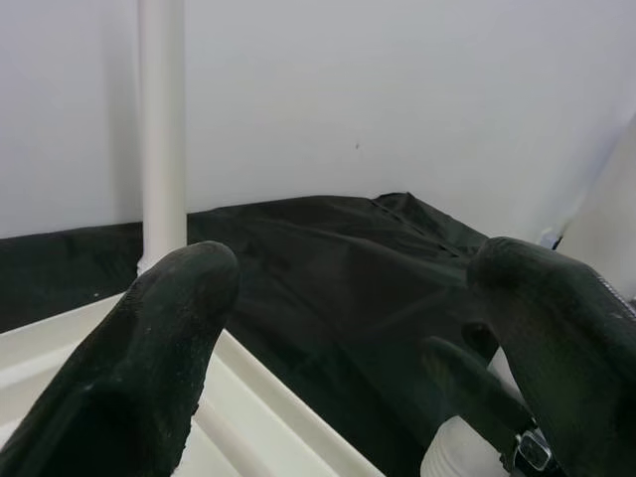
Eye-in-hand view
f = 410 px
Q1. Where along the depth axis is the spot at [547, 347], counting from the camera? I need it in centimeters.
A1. 7.2 centimeters

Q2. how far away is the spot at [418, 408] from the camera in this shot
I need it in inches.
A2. 13.6 inches

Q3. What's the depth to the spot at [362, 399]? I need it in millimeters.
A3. 336 millimeters

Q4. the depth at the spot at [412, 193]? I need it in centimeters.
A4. 85.2 centimeters

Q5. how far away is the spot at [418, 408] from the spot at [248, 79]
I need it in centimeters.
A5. 44.6 centimeters

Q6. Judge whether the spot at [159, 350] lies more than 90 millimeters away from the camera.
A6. No

